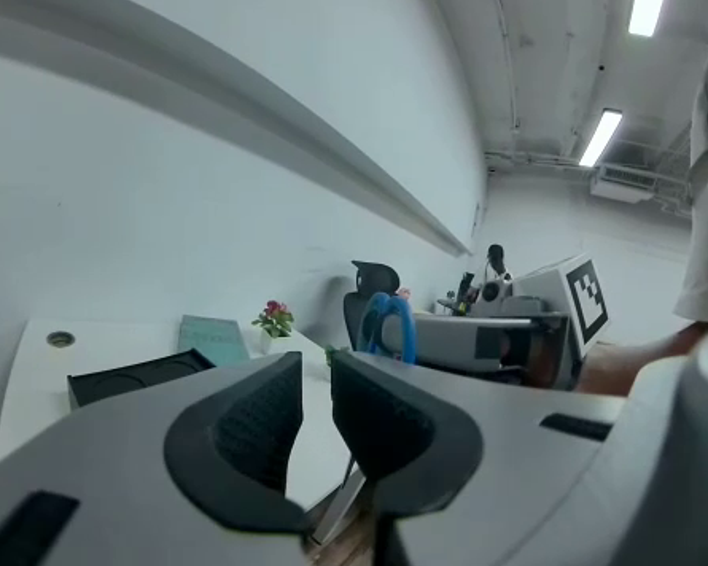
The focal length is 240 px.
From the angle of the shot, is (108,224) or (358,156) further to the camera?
(358,156)

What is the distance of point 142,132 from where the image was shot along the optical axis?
361 millimetres

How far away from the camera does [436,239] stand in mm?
2535

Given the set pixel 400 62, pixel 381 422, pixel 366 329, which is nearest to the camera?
pixel 381 422

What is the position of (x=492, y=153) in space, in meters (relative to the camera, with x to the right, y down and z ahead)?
(2.300, -1.970, 3.312)

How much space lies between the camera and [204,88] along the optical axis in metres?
0.43

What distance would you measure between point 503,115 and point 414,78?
87.96 inches

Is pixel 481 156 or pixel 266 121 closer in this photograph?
pixel 266 121

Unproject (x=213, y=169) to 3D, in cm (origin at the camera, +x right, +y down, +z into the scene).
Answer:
(-39.1, -31.3, 55.0)

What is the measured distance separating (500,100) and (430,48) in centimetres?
164.7

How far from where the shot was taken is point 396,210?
5.137ft

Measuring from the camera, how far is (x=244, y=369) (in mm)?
94

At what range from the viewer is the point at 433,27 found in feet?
3.56

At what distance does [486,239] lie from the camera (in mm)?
4016

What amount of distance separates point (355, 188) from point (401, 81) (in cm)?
59.6

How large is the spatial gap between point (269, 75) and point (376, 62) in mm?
585

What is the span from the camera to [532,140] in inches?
107.24

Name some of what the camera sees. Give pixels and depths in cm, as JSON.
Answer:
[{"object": "box", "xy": [134, 379], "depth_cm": 28.3}, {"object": "scissors", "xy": [390, 325], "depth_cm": 15.4}]
